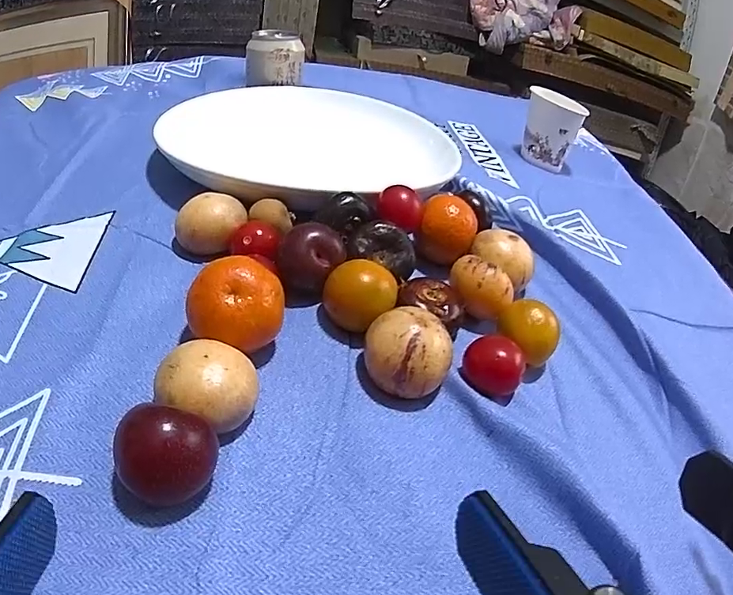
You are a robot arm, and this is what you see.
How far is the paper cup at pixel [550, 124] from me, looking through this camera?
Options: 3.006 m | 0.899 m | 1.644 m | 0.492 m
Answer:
0.492 m
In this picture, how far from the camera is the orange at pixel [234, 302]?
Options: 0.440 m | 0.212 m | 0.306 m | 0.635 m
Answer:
0.212 m
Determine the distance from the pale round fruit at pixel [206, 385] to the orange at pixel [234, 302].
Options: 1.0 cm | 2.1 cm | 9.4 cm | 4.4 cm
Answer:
4.4 cm
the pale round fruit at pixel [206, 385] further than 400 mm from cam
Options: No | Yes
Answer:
No
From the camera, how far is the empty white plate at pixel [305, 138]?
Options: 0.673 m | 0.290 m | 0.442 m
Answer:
0.442 m
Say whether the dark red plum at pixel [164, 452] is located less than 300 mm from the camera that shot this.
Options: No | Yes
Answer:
Yes
